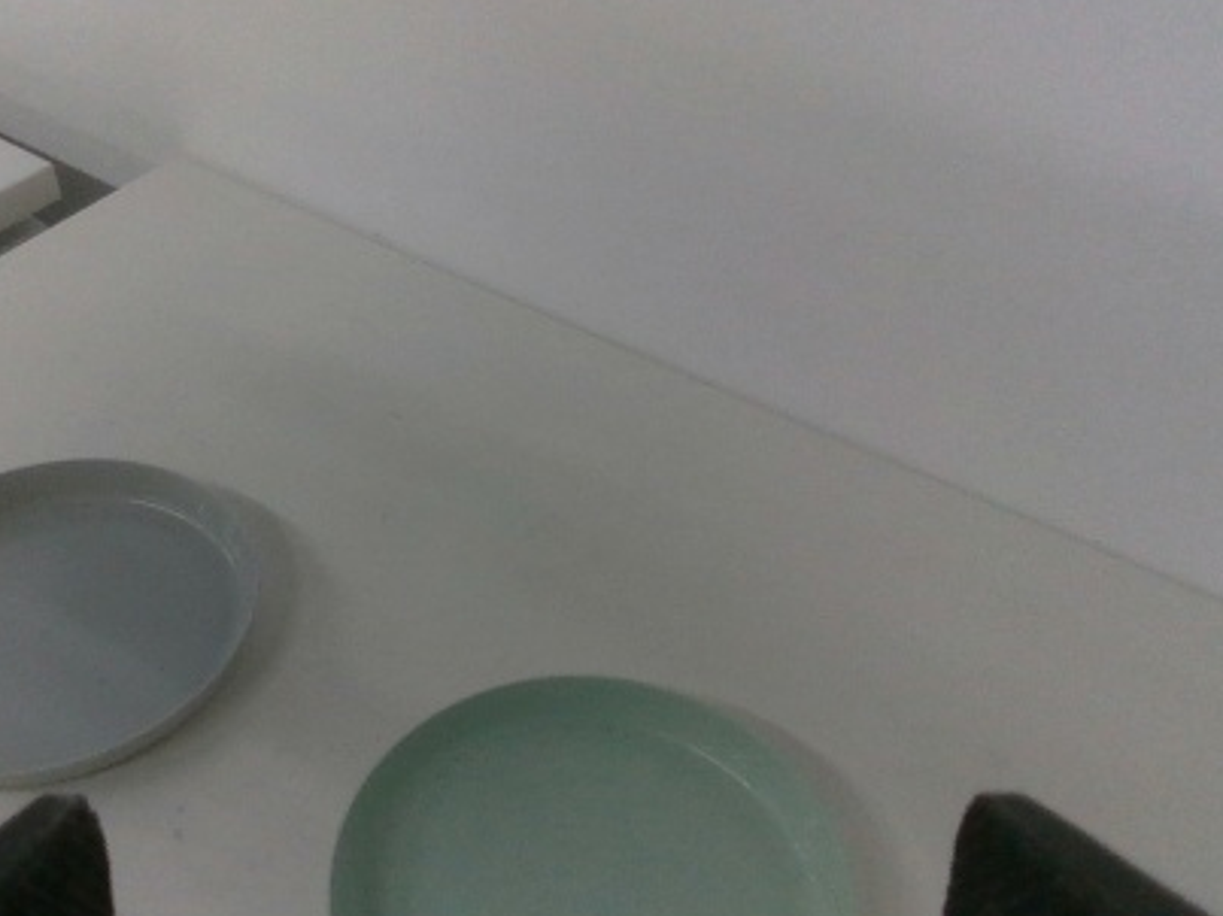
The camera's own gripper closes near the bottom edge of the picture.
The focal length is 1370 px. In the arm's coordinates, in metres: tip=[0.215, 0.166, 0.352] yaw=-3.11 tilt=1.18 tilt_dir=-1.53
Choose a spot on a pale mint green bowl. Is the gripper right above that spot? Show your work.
Pale mint green bowl: at (593, 884)
Going straight down, the gripper lands: below the picture
Error right in the picture: about 0.034 m
Error up in the picture: about 0.225 m
Picture right, in the arm's axes = (cos(yaw), sin(yaw)) = (cos(-3.11), sin(-3.11)) = (-1.000, -0.032)
Picture up, in the arm's axes = (-sin(yaw), cos(yaw)) = (0.032, -1.000)
Move = error right * picture right + error up * picture up = 0.034 * (-1.000, -0.032) + 0.225 * (0.032, -1.000) = (-0.027, -0.226) m
Goal = tip + move = (0.215, 0.166) + (-0.027, -0.226) = (0.188, -0.060) m
Distance to move = sqrt((-0.027)^2 + (-0.226)^2) = 0.228 m
Lined up (within 0.02 m)? 0.228 >= 0.02, so no
